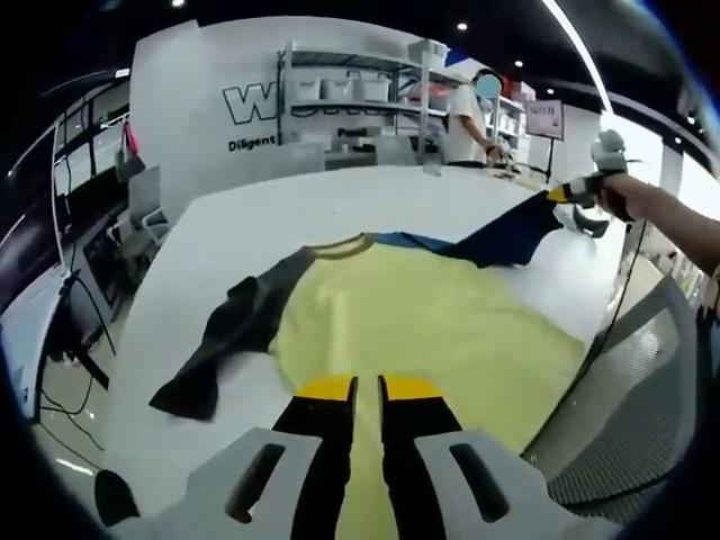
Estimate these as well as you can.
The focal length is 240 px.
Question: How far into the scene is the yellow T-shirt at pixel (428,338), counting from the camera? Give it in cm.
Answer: 26.3 cm

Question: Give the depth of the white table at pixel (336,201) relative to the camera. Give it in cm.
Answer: 68.0 cm

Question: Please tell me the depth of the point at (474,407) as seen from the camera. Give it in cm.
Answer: 18.4 cm

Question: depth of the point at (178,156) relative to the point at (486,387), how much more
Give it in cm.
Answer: 149.9 cm

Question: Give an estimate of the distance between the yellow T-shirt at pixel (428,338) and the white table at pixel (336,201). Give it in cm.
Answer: 52.5 cm

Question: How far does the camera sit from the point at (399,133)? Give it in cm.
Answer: 282.9 cm

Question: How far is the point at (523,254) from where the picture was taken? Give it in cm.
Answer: 37.5 cm

